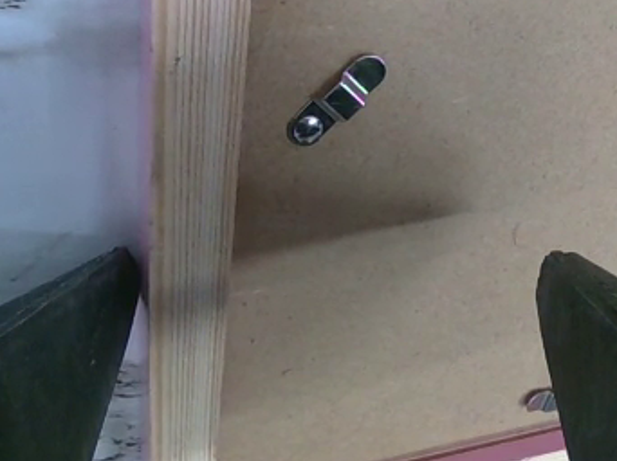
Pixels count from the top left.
Question: How far is the small metal clip at pixel (x=347, y=99) beyond where the jaws currently end, along the gripper axis?
A. 1 centimeter
B. 3 centimeters
Answer: B

Question: does the gripper's pointing line pass within 1.4 centimeters of the small metal clip at pixel (x=347, y=99)
A. Yes
B. No
Answer: B

